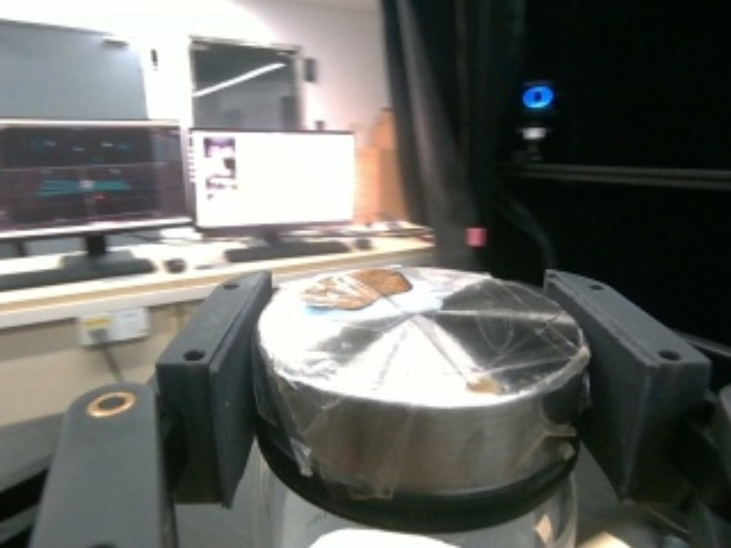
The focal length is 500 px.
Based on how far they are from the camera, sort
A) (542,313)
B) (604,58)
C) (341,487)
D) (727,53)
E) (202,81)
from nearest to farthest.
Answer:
1. (341,487)
2. (542,313)
3. (727,53)
4. (604,58)
5. (202,81)

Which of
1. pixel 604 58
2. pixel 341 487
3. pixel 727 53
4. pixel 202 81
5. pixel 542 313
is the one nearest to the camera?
pixel 341 487

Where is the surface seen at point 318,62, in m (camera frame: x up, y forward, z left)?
(1.458, 3.417, 0.324)

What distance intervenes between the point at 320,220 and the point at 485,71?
845 mm

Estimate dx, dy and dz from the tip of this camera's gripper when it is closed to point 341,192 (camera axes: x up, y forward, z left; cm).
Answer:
(32.7, 184.9, 10.3)

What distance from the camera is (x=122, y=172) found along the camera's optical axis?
157.7 cm

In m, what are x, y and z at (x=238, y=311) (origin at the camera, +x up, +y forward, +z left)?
(-0.007, 0.086, 0.022)

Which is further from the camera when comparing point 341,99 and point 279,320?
point 341,99

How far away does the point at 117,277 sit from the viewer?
56.64 inches

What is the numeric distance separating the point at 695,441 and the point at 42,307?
4.808 ft

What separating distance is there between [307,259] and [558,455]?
5.314ft

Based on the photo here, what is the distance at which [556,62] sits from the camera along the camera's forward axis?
133.2 centimetres

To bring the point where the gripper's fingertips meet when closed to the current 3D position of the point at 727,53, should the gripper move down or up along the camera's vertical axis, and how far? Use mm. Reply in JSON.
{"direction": "up", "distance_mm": 441}

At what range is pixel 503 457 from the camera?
69 mm

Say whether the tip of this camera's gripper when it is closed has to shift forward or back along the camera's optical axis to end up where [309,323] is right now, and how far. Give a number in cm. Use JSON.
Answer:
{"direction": "back", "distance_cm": 2.7}

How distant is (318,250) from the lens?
1791mm

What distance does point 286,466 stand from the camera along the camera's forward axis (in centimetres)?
7.6

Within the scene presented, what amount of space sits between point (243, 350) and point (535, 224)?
1506mm

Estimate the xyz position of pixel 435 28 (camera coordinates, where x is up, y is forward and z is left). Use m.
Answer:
(0.717, 1.449, -0.203)

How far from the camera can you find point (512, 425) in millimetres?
69

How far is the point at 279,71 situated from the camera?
3.293 m

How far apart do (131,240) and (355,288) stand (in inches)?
74.81

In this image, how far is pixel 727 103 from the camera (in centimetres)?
98.4

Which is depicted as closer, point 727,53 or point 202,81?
point 727,53

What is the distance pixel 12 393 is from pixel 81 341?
0.201m

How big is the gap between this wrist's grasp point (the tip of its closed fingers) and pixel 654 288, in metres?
1.251

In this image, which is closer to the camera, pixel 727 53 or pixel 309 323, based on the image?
pixel 309 323
